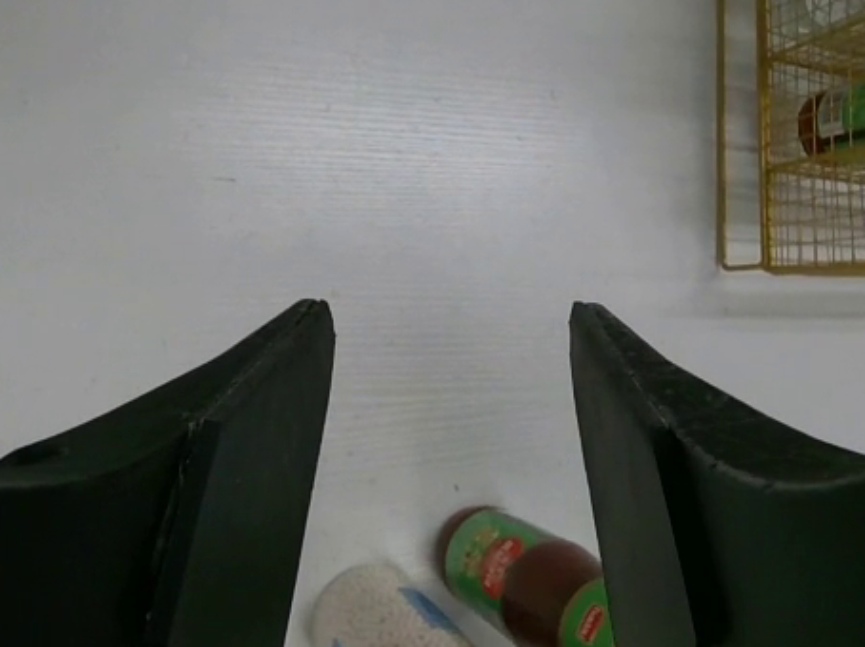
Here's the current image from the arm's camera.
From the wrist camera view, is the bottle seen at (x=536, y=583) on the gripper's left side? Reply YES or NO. NO
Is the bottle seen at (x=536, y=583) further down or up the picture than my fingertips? down
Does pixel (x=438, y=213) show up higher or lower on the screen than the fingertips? higher
